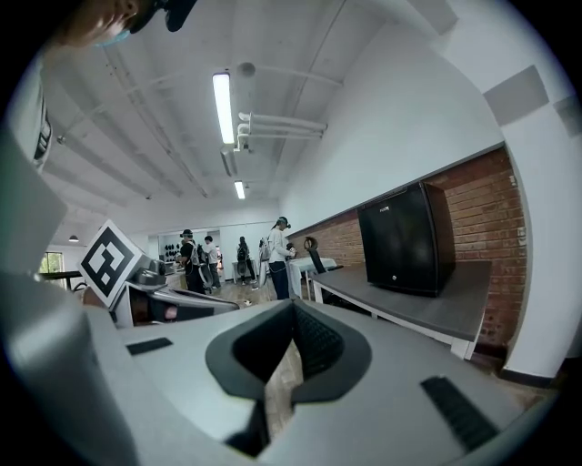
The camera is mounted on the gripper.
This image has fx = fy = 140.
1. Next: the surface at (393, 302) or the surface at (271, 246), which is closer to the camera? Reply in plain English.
The nearer to the camera, of the surface at (393, 302) and the surface at (271, 246), is the surface at (393, 302).
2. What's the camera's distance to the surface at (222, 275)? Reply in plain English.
The surface at (222, 275) appears at a camera distance of 16.3 ft.
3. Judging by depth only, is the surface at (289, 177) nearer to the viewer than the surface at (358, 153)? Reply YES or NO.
NO
